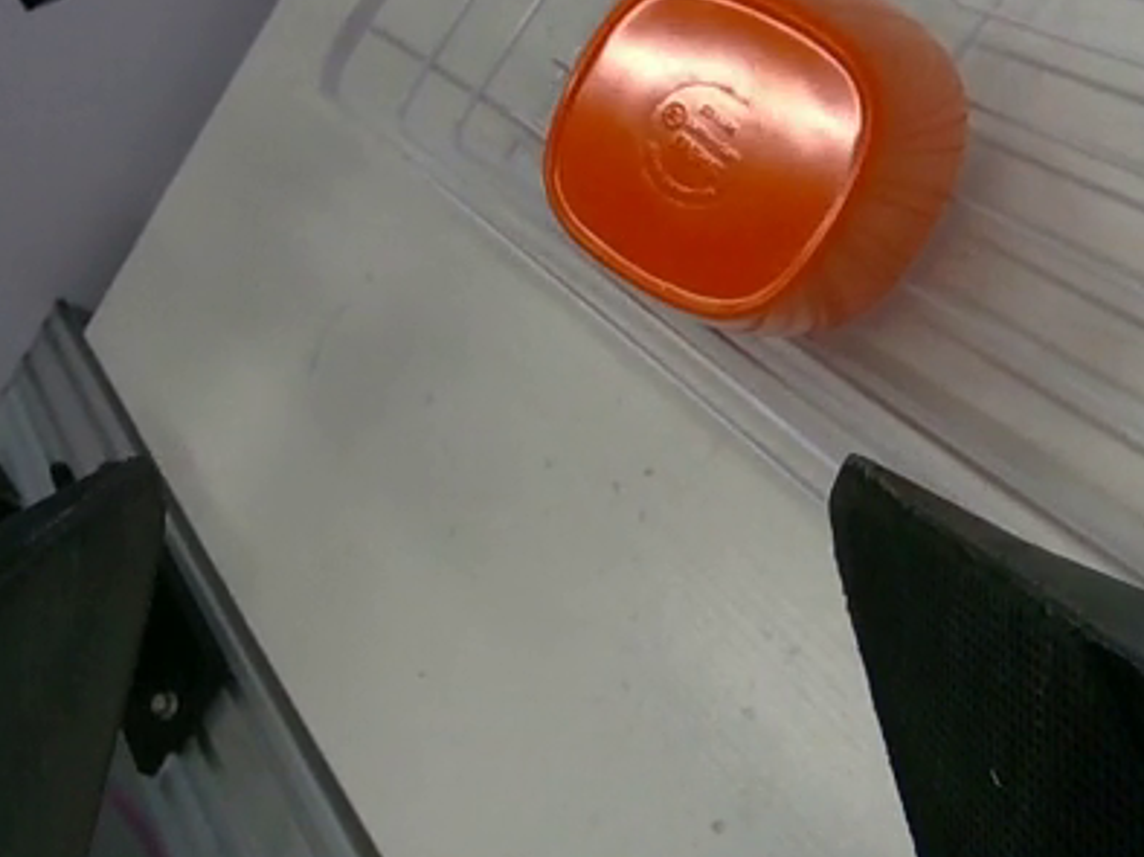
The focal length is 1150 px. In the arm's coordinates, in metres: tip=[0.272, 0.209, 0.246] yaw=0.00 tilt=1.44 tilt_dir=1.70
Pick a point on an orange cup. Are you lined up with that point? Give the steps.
Orange cup: at (715, 143)
Going straight down, the gripper lands at: (1092, 696)
Offset right in the image: about -0.023 m
Offset up in the image: about 0.123 m
Image right, in the arm's axes = (cos(yaw), sin(yaw)) = (cos(0.00), sin(0.00)) = (1.000, 0.000)
Image up, in the arm's axes = (-sin(yaw), cos(yaw)) = (0.000, 1.000)
Move = offset right * image right + offset up * image up = -0.023 * (1.000, 0.000) + 0.123 * (0.000, 1.000) = (-0.023, 0.123) m
Goal = tip + move = (0.272, 0.209) + (-0.023, 0.123) = (0.249, 0.332) m
Length of the move = sqrt((-0.023)^2 + 0.123^2) = 0.125 m
Lined up (within 0.02 m)? 0.125 >= 0.02, so no
